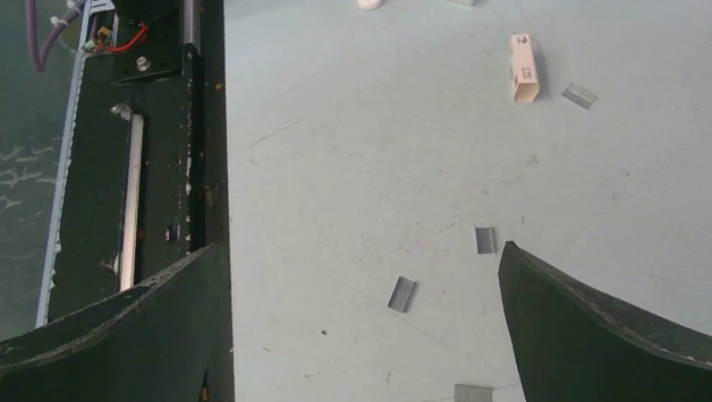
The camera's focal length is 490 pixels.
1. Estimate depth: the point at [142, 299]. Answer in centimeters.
I'd say 9.9 cm.
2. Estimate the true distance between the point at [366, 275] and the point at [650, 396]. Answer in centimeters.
About 32.1 cm, straight-line.
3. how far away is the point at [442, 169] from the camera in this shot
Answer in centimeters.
42.1 cm or so.
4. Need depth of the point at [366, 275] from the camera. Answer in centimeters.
It's about 38.8 cm away.
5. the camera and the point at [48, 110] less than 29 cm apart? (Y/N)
N
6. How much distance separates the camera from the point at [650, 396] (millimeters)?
Estimated at 70 mm.
